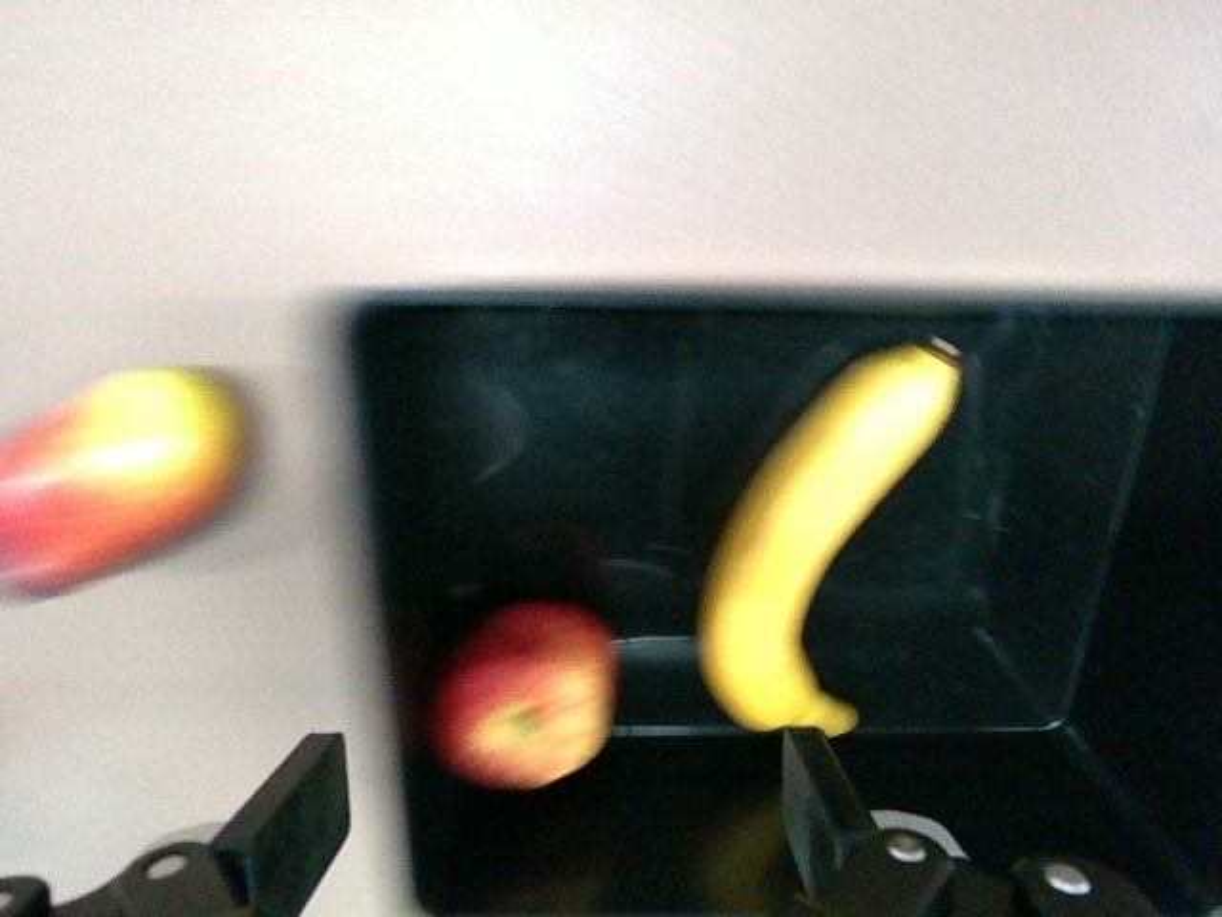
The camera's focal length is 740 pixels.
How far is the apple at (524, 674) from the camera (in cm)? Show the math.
True size ≈ 7.7 cm
Opposite edges: (515, 790), (531, 603)
Size in pixels = √((531 - 515)² + (790 - 603)²) = 188 px
Depth = focal length · true size / size in pixels = 740 · 7.7 / 188 = 30.3 cm
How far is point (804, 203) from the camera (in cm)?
28.5
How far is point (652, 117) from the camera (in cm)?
27.3
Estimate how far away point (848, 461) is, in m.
0.296
